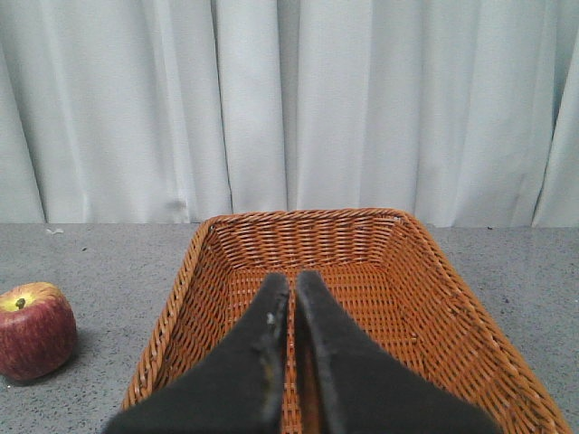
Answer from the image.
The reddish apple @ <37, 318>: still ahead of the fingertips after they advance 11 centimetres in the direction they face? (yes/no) yes
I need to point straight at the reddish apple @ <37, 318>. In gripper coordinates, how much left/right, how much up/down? left 19.0 centimetres; down 13.5 centimetres
